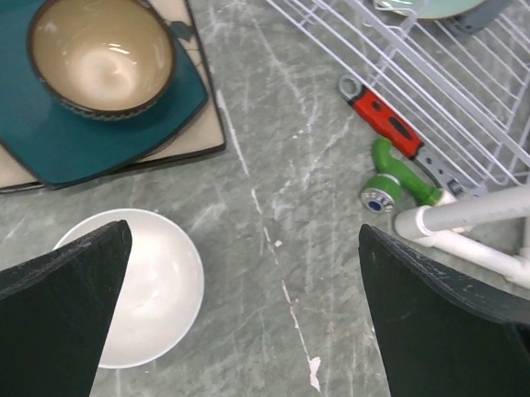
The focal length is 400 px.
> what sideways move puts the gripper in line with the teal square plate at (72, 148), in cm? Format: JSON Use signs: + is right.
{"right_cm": -15.5}
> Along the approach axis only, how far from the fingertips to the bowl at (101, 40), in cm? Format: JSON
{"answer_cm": 23.5}
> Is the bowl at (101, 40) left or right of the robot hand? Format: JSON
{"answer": "left"}
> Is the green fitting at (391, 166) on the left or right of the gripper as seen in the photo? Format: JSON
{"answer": "right"}
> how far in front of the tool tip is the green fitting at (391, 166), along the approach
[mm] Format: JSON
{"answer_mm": 229}
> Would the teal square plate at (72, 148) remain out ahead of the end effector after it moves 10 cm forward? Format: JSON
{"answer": true}
